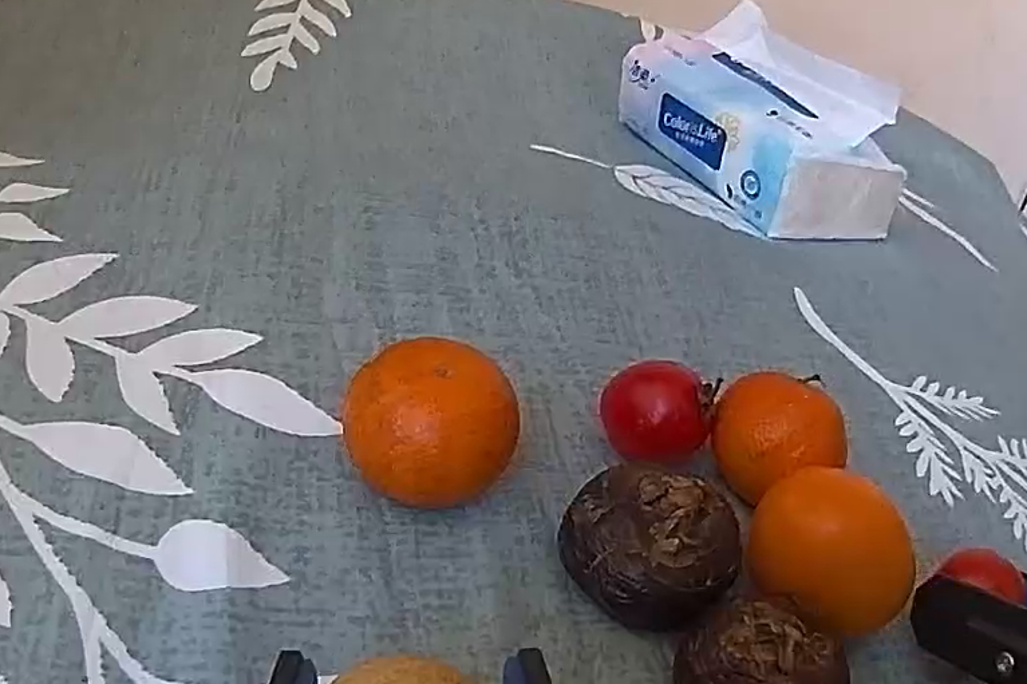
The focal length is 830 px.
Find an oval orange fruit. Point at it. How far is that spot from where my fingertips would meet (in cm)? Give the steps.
Where the fingertips would meet: pixel (406, 680), depth ≈ 13.1 cm
Oval orange fruit: pixel (429, 411), depth ≈ 17.3 cm
Forward = object depth − fingertip depth = 17.3 − 13.1 = 4.2 cm
Right of the fingertips ≈ 0.5 cm
Down from the fingertips ≈ -4.6 cm
Straight-line distance = √(forward² + right² + down²) = √(4.2² + 0.5² + (-4.6)²) = 6.2 cm
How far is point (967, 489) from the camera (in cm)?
22.5
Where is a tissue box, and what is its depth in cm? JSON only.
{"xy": [786, 158], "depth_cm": 29.5}
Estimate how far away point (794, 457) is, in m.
0.19
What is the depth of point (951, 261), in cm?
35.2
